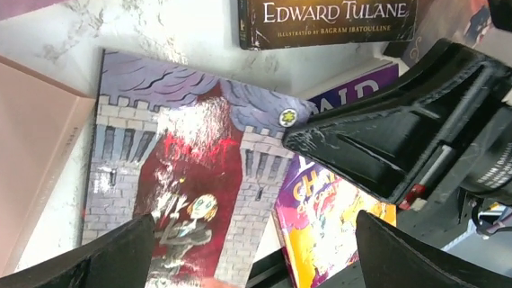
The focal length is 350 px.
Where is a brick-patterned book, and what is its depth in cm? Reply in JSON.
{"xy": [189, 152], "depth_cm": 22.9}
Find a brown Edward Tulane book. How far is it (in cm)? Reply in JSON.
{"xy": [299, 2], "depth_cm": 21.8}
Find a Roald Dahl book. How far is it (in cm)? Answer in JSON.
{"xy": [317, 209], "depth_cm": 30.9}
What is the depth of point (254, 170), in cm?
25.4
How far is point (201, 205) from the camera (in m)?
0.25
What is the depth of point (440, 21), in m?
0.28
